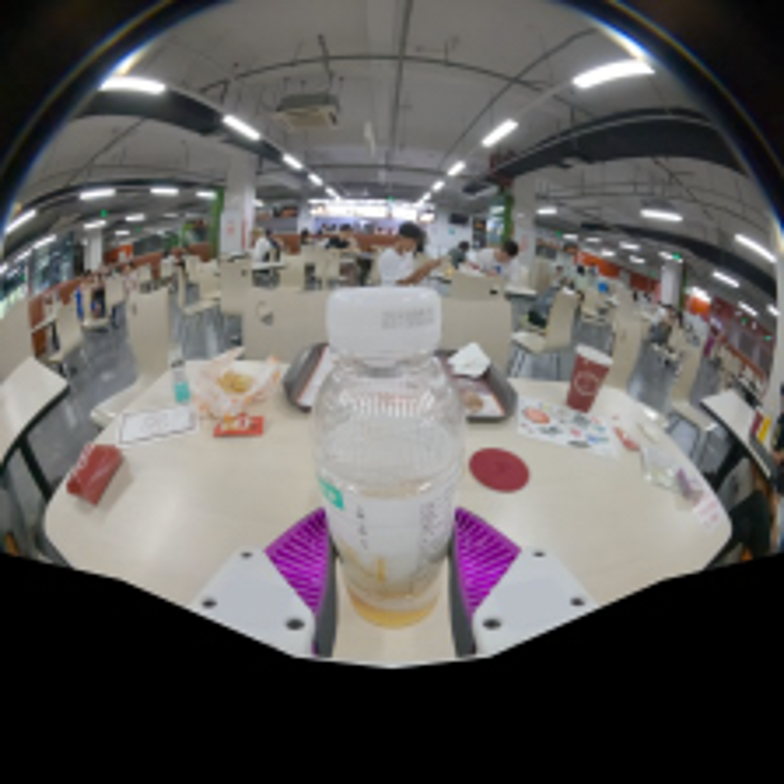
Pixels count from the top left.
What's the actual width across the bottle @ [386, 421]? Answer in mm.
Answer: 46 mm
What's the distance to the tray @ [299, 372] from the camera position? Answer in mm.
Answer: 559 mm
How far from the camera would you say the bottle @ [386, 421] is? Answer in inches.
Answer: 3.3 in
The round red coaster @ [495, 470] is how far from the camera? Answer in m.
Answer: 0.396 m
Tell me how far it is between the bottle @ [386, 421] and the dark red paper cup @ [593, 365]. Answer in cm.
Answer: 59.1 cm
